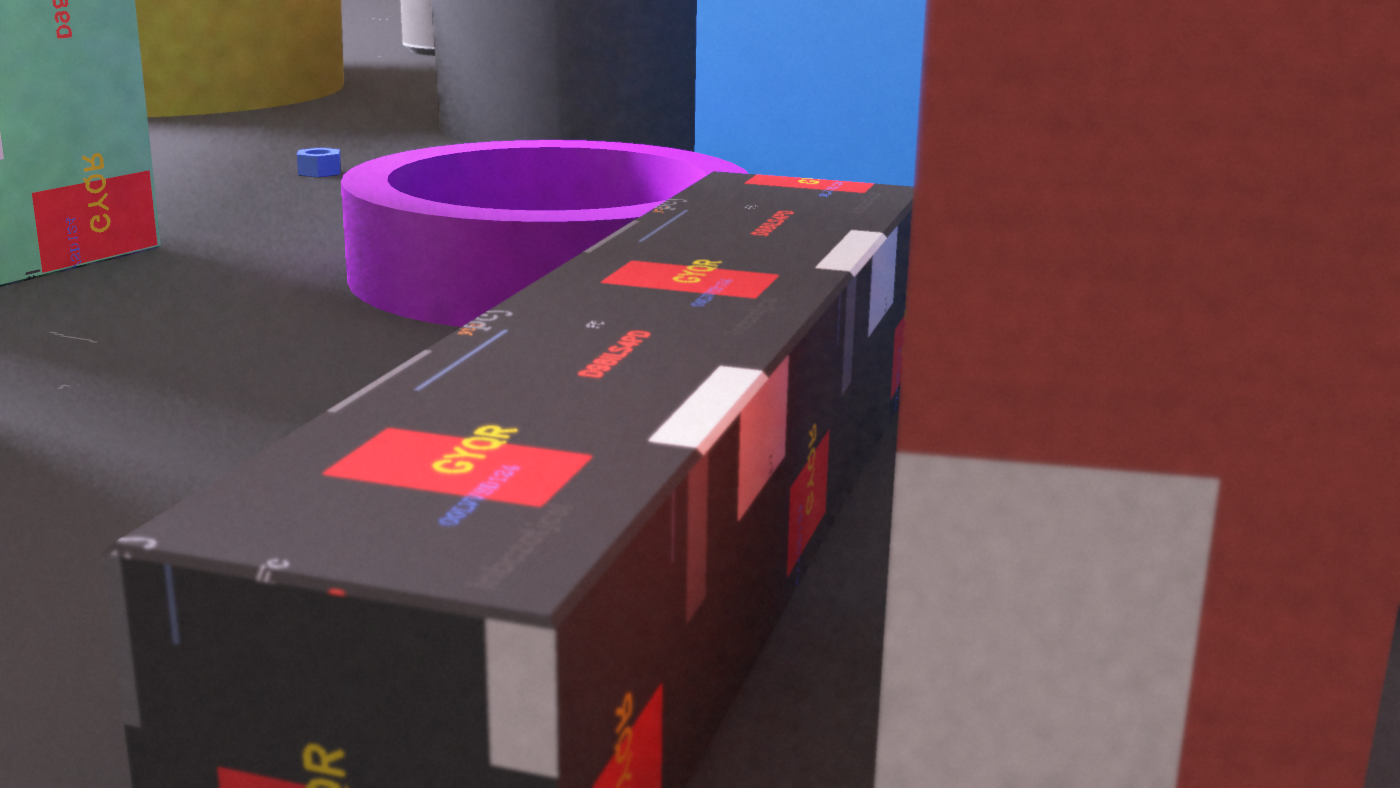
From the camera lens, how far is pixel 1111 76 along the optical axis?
0.304 ft

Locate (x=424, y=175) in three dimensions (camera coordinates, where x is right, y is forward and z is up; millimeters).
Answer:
(-69, 377, 55)

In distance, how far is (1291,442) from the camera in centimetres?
9.8

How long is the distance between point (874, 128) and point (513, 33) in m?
0.181

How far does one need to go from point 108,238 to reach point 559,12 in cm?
17.7

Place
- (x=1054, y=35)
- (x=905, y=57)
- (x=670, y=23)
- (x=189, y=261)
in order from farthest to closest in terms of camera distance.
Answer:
1. (x=670, y=23)
2. (x=189, y=261)
3. (x=905, y=57)
4. (x=1054, y=35)

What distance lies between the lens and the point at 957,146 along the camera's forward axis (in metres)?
0.096

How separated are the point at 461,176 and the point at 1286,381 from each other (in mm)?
311

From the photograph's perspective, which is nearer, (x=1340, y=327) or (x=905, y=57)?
(x=1340, y=327)

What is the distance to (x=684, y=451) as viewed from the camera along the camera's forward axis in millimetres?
153

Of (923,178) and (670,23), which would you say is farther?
(670,23)

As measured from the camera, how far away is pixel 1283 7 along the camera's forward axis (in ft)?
0.294

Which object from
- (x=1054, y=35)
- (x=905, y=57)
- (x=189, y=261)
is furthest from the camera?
(x=189, y=261)

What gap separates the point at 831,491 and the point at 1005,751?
0.378ft

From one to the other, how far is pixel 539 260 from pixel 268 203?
0.500 feet

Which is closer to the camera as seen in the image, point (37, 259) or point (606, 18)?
point (37, 259)

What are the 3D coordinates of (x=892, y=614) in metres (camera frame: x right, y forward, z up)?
(0.014, 0.107, -0.016)

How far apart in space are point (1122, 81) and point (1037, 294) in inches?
0.57

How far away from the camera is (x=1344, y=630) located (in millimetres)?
102

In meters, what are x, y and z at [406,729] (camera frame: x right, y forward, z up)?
(-0.025, 0.126, -0.028)

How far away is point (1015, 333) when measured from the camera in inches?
3.90

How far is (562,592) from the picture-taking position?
12.3cm

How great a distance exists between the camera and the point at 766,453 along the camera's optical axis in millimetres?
181
